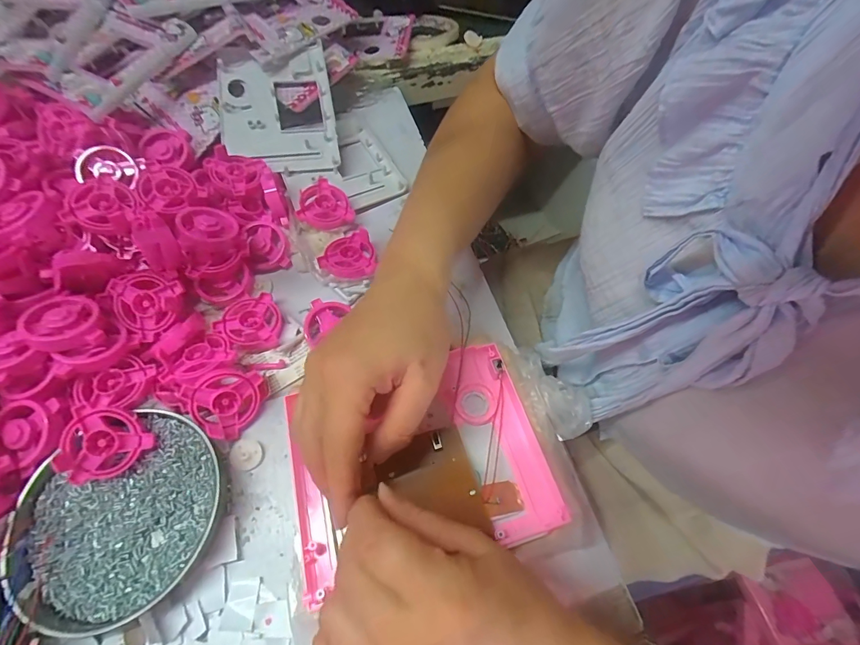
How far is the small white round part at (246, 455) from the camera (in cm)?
31.0
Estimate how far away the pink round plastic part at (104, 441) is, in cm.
28.8
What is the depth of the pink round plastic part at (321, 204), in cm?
40.4
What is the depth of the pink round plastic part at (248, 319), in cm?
34.9
